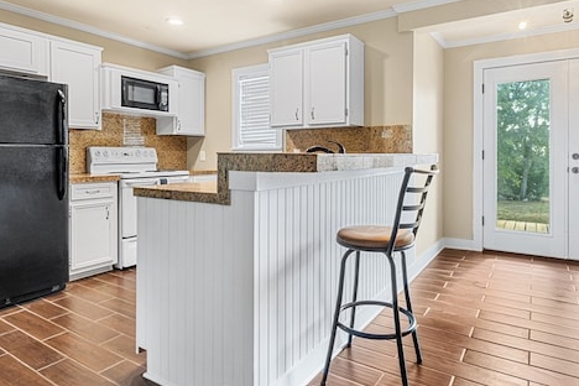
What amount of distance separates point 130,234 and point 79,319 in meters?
1.34

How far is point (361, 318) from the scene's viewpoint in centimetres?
263

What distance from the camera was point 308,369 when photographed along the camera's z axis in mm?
2049

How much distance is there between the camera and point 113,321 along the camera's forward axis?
9.22 ft

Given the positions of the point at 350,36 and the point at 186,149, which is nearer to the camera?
the point at 350,36

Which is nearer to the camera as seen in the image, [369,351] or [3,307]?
[369,351]

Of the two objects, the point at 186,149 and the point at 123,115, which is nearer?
the point at 123,115

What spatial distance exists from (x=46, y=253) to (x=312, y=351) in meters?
2.38

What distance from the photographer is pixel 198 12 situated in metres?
3.79

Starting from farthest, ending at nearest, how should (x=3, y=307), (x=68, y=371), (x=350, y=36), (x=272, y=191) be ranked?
(x=350, y=36) > (x=3, y=307) > (x=68, y=371) > (x=272, y=191)

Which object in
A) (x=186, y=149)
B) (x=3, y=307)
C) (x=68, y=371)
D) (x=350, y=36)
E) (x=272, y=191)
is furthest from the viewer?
(x=186, y=149)

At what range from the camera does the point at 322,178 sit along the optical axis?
6.69 ft

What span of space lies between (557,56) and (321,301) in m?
3.79

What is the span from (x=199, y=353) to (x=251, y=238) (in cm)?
64

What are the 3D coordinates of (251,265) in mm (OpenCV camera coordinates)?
(-150, 291, 1644)

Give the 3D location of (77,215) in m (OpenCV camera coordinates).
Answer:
(-1.89, 0.20, 3.67)

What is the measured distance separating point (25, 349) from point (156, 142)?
3108mm

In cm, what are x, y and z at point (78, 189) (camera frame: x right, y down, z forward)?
(-189, -4, 366)

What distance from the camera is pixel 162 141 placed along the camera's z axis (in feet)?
17.1

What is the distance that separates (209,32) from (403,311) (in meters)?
3.70

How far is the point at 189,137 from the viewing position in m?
5.50

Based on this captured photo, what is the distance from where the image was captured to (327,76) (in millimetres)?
3750

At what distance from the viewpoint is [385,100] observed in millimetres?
3777
